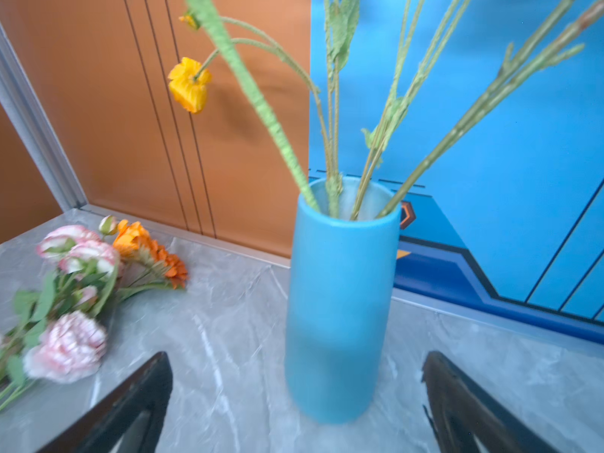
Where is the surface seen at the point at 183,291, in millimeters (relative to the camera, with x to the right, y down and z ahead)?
(-185, 94, 393)

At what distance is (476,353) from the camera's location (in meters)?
0.32

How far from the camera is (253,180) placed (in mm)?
425

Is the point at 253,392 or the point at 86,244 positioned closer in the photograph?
the point at 253,392

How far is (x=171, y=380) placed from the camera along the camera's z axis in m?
0.10

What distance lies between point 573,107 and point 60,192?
36.14 inches

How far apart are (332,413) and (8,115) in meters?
0.77

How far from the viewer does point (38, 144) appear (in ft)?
1.77

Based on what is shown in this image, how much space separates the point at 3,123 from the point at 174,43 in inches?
17.70

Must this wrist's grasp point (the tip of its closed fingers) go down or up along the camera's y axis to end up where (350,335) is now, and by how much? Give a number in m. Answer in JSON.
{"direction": "down", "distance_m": 0.028}

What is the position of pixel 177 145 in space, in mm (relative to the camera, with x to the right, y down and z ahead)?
(-222, -135, 442)

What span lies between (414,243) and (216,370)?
308 mm

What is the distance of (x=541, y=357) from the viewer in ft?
1.04

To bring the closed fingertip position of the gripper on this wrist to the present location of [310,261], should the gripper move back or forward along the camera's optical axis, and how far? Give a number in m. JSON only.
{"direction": "forward", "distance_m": 0.079}

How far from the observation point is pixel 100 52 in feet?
1.31

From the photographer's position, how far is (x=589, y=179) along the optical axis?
272 mm

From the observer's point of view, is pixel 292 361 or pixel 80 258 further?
pixel 80 258

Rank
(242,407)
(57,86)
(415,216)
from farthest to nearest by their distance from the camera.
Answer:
(57,86)
(415,216)
(242,407)

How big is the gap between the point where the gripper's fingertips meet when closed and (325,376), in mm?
147

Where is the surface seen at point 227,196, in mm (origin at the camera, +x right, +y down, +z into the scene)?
(-137, -52, 464)

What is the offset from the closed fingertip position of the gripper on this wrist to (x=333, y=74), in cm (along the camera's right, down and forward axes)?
(2.7, -15.6, 9.4)

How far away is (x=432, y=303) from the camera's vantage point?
0.38m

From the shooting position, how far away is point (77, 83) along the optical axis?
0.45 metres

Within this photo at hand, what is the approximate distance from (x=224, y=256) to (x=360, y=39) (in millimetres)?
367

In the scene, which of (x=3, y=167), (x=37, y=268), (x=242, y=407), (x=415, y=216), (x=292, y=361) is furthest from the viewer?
(x=3, y=167)

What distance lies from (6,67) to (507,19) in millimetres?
802

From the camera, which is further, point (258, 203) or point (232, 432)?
point (258, 203)
